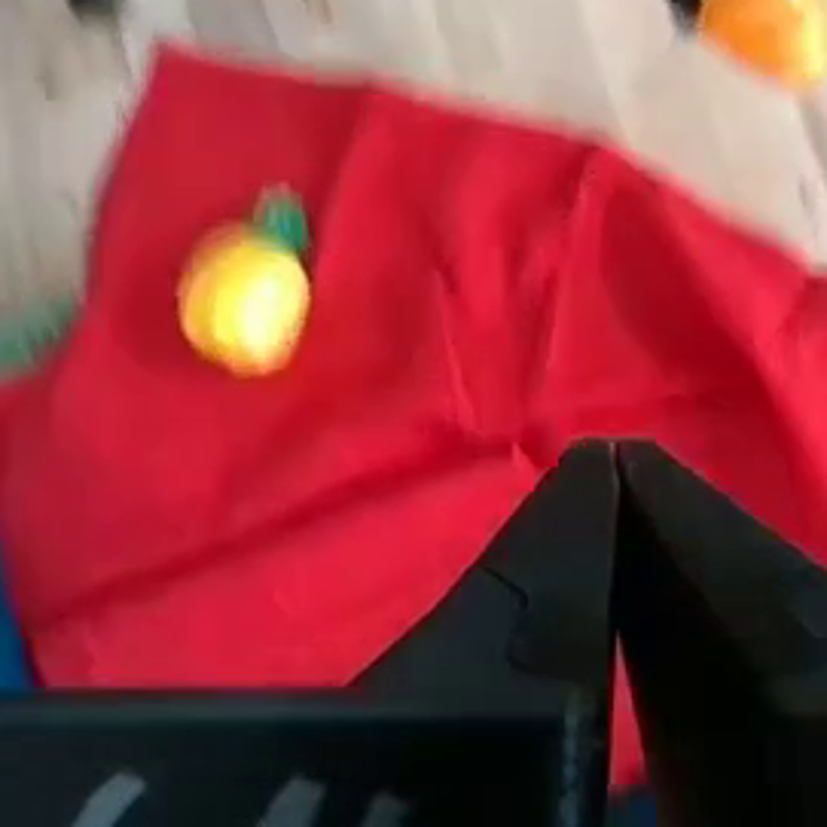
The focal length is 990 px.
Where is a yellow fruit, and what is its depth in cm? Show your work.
Location: (242, 291)
Edge pixels: (214, 359), (274, 239)
Span in the image = sqrt((274 - 214)**2 + (359 - 239)**2) = 134 px
Actual span ~ 5.6 cm
Depth = focal length * actual span / span in the image = 990 * 5.6 / 134 = 41.4 cm
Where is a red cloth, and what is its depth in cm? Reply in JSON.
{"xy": [242, 520], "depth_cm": 41.8}
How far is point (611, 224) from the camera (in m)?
0.458
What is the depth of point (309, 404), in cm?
43.3
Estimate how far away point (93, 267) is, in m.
0.447
